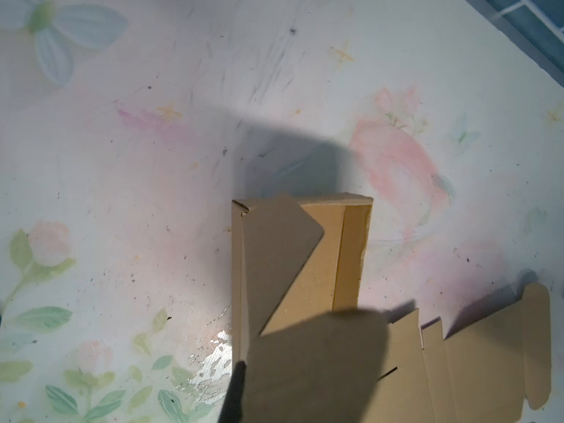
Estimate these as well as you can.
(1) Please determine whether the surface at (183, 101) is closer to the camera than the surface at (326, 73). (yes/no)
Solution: Yes
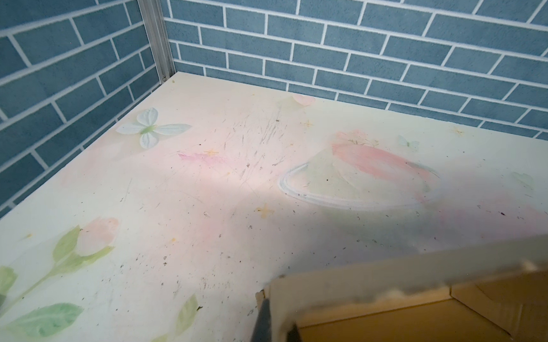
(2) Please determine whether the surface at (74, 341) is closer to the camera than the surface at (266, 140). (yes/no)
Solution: Yes
